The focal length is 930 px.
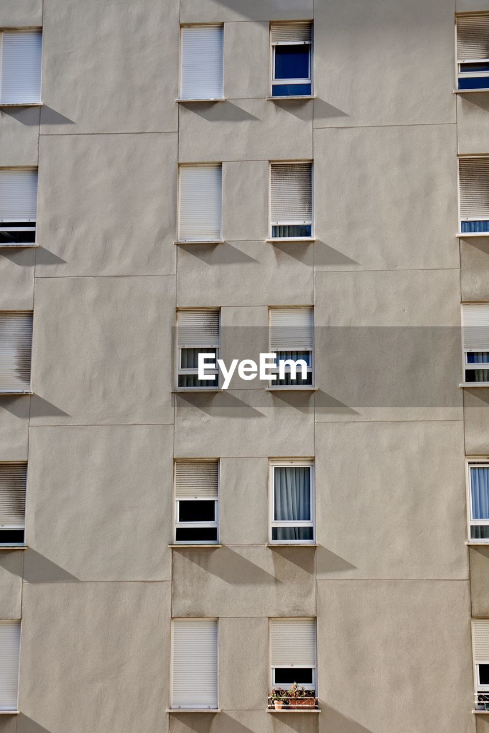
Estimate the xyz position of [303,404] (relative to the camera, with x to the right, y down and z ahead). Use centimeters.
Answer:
(125, 81, 1967)

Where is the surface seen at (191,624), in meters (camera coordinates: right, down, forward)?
(-1.09, 5.31, 19.11)

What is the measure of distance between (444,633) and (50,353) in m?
10.1

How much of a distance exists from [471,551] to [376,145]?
8945 mm

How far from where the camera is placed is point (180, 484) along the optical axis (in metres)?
19.8

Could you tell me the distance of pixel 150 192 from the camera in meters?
20.7

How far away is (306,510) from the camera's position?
64.1ft

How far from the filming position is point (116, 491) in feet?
64.1

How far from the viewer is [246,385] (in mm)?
19906

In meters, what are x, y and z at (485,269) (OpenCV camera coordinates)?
(5.17, -2.09, 19.94)

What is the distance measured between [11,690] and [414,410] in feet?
33.2

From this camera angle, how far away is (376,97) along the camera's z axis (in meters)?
20.6

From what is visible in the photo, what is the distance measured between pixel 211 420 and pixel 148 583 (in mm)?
3616

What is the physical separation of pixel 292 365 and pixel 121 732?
827 cm

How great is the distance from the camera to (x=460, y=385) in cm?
1945

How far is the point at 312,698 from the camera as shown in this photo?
1850 centimetres

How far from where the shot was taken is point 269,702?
18562 mm

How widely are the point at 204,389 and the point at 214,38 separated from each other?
27.0 ft
